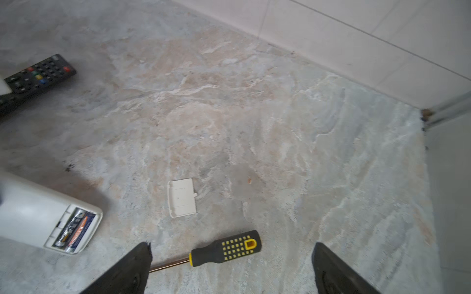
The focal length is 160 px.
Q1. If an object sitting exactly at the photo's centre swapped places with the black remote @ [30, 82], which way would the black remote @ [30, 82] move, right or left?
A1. right

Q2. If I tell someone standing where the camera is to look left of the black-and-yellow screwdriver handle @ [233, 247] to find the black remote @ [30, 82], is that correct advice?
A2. yes

